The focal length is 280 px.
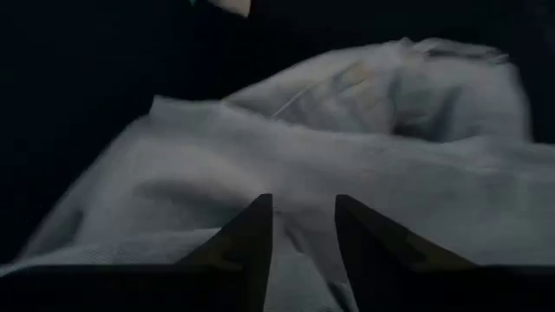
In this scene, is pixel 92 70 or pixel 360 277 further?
pixel 92 70

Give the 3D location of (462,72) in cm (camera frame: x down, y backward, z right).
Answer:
(-5.9, -18.9, 12.5)

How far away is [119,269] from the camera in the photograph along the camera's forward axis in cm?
3.5

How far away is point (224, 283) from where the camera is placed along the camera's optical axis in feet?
0.14

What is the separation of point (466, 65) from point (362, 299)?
0.606ft

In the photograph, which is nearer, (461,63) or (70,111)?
(70,111)

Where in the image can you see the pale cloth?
[347,165]

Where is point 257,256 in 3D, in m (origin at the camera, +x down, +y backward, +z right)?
(0.025, -0.071, -0.005)

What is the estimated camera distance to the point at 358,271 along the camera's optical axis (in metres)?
0.08

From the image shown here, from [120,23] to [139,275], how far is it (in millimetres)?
204

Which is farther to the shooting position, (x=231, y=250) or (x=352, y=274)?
(x=352, y=274)

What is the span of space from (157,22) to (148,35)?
0.042 ft

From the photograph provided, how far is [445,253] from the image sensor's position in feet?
0.21

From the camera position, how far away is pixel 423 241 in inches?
2.69

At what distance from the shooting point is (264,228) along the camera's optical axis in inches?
3.08

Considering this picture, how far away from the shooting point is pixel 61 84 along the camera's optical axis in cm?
16.0

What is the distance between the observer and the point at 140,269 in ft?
0.12
